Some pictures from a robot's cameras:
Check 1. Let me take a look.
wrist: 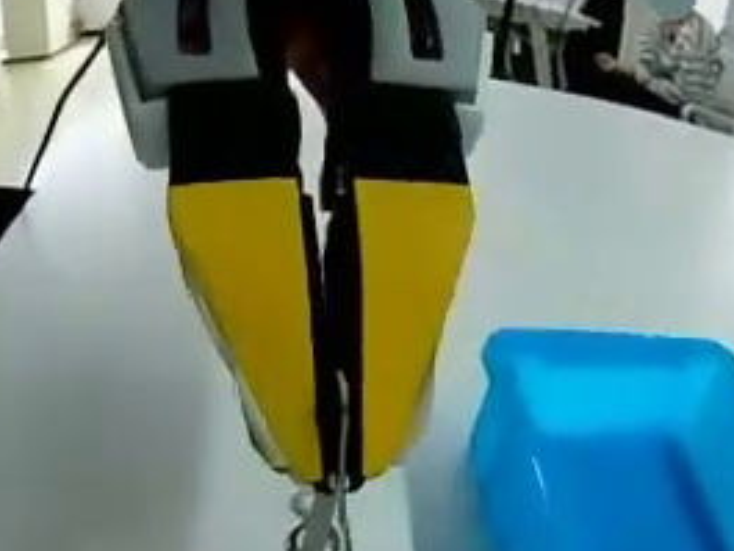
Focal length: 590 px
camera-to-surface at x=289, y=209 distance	0.090m
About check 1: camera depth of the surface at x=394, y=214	0.094m
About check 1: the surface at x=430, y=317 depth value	0.089m
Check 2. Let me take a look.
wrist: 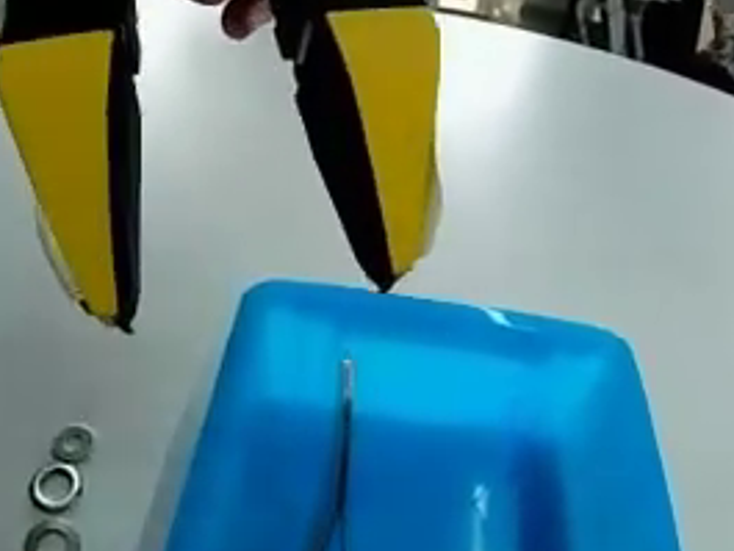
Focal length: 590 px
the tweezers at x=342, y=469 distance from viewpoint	0.183m
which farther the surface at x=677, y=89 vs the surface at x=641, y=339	the surface at x=677, y=89
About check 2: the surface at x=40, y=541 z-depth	0.148m
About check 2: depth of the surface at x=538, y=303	0.266m
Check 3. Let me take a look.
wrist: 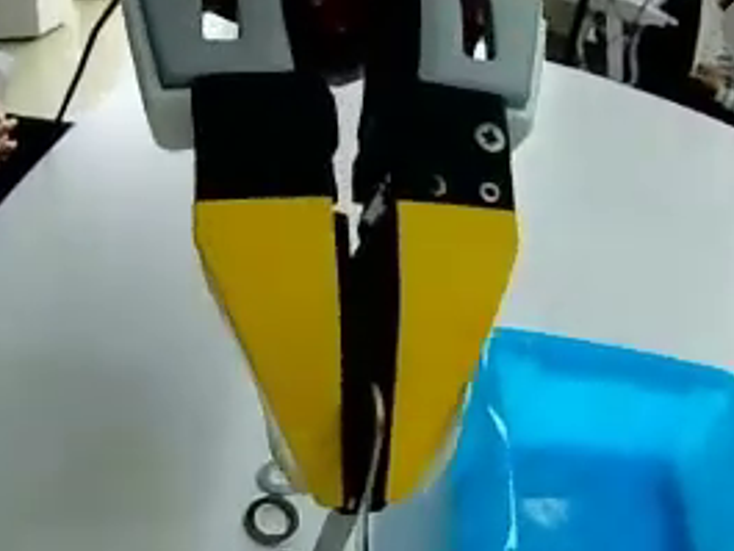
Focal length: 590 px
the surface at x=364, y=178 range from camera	0.100m
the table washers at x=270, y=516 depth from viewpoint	0.182m
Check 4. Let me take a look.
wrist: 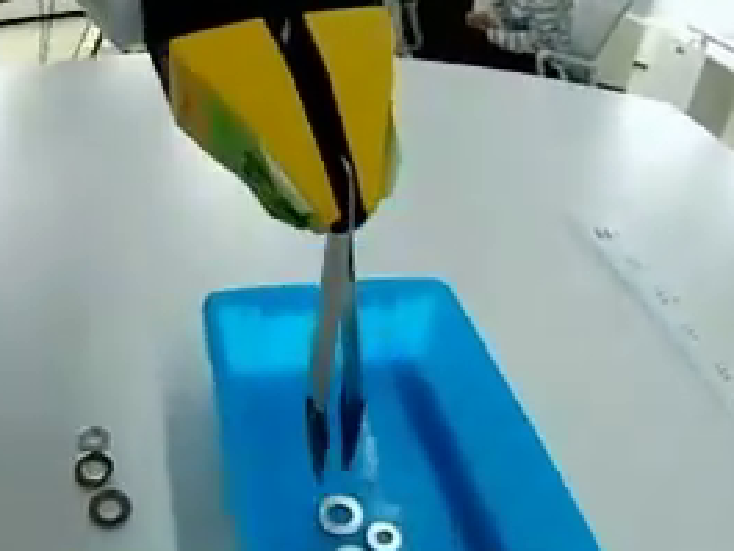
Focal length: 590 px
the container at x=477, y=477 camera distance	0.252m
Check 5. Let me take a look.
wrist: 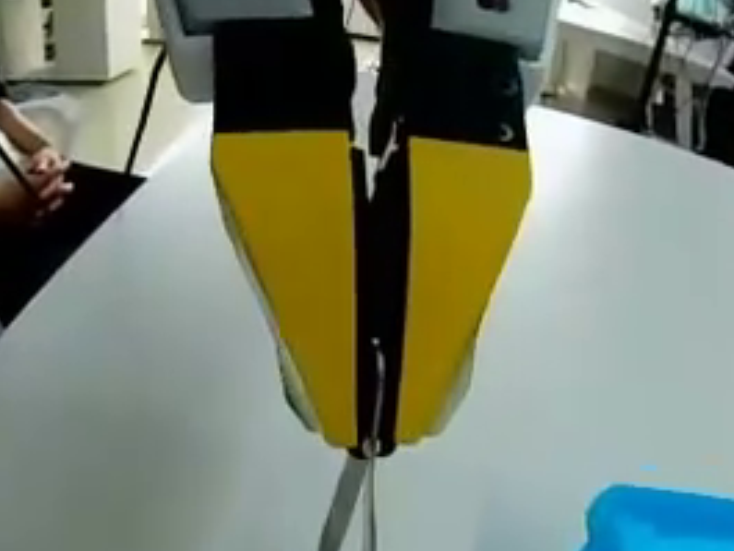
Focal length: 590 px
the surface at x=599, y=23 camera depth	2.109m
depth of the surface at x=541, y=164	0.513m
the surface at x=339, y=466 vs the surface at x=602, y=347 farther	the surface at x=602, y=347
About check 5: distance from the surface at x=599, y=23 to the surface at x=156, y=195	2.278m
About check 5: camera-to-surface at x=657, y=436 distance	0.245m
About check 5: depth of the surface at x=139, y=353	0.247m
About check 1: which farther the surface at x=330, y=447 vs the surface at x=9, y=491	the surface at x=9, y=491
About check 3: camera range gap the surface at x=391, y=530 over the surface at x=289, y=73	0.097m
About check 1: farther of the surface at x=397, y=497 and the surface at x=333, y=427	the surface at x=397, y=497
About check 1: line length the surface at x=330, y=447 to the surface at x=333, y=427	0.003m
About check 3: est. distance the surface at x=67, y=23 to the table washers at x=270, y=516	3.681m
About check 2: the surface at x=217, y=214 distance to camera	0.290m
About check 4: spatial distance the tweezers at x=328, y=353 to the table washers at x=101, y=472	0.157m
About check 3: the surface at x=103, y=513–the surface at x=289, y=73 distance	0.157m
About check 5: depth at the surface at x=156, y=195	0.373m
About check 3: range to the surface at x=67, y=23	2.980m
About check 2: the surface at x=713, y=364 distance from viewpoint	0.253m
